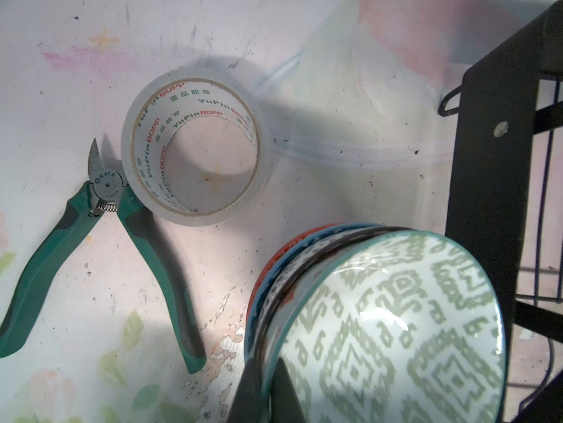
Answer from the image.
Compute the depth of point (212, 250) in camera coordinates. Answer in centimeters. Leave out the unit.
18.9
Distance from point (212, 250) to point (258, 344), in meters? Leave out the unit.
0.112
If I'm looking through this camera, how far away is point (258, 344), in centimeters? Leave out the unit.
8.9
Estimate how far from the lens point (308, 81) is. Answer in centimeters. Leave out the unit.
20.4
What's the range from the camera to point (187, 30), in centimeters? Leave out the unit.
19.8
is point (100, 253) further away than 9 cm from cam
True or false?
true
